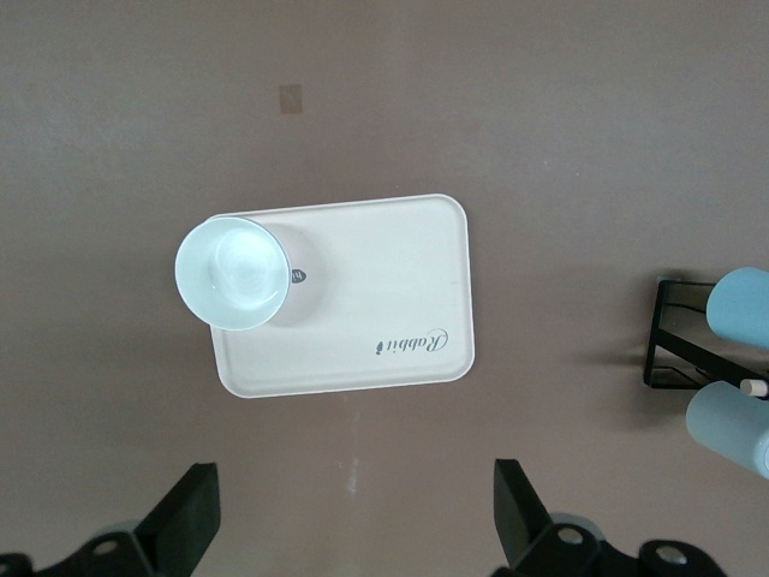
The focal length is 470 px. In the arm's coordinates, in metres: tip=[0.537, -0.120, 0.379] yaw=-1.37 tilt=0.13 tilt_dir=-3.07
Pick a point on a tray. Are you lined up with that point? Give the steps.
Tray: at (395, 278)
Spot straight below the gripper: (384, 276)
Error right in the image ≈ 0.013 m
Error up in the image ≈ -0.003 m
Image right, in the arm's axes = (cos(yaw), sin(yaw)) = (cos(-1.37), sin(-1.37)) = (0.199, -0.980)
Image up, in the arm's axes = (-sin(yaw), cos(yaw)) = (0.980, 0.199)
Move = error right · image right + error up · image up = 0.013 · (0.199, -0.980) + (-0.003) · (0.980, 0.199) = (0.000, -0.013) m
Goal = tip + move = (0.537, -0.120) + (0.000, -0.013) = (0.537, -0.133) m
Length of the move = √(0.000² + (-0.013)²) = 0.013 m
Lined up (within 0.02 m)? 0.013 < 0.02, so yes
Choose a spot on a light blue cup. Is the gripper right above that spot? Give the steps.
Light blue cup: at (739, 305)
Spot straight below the gripper: (384, 276)
Error right in the image ≈ 0.336 m
Error up in the image ≈ -0.016 m
Image right, in the arm's axes = (cos(yaw), sin(yaw)) = (cos(-1.37), sin(-1.37)) = (0.199, -0.980)
Image up, in the arm's axes = (-sin(yaw), cos(yaw)) = (0.980, 0.199)
Move = error right · image right + error up · image up = 0.336 · (0.199, -0.980) + (-0.016) · (0.980, 0.199) = (0.051, -0.332) m
Goal = tip + move = (0.537, -0.120) + (0.051, -0.332) = (0.588, -0.452) m
Length of the move = √(0.051² + (-0.332)²) = 0.336 m
Lined up (within 0.02 m)? 0.336 ≥ 0.02, so no
